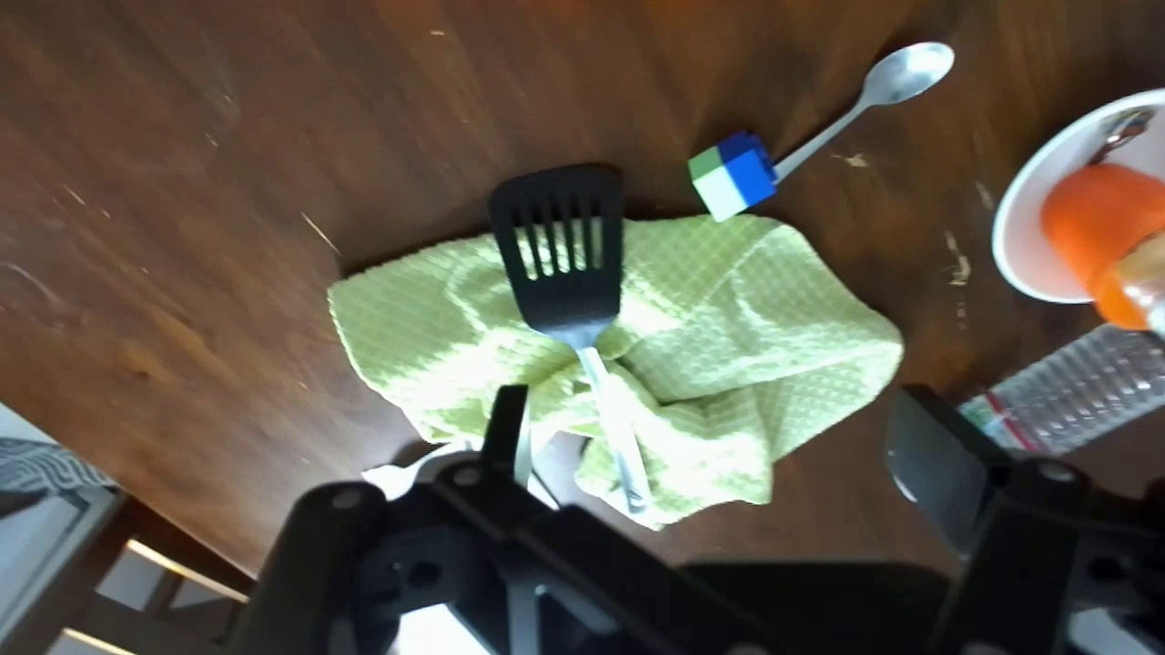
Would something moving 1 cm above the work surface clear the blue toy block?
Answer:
nope
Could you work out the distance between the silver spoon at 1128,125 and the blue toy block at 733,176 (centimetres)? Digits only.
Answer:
22.7
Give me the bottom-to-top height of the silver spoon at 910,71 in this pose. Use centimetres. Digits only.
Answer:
1.9
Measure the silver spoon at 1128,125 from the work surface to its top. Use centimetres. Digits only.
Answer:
1.7
